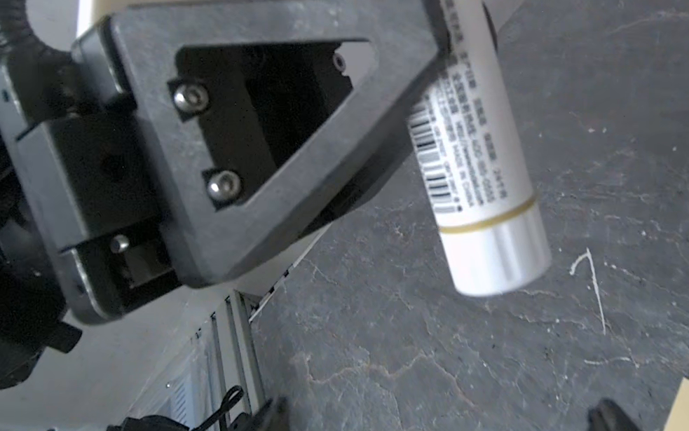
Quick one: depth of the white glue stick @ (452,78)? -> Around 10 cm.
pixel (263,303) or pixel (322,137) nearer to camera -> Pixel (322,137).
In terms of distance to the camera, which is greater: pixel (232,195) or pixel (333,282)? -> Pixel (333,282).
Any idea how far pixel (263,303) is from the white glue stick @ (452,78)? -> Around 63 cm.
Pixel (232,195) and pixel (333,282): distance? -> Around 49 cm.
What depth would a depth sensor at the camera report for pixel (435,65)? -> Around 9 cm.
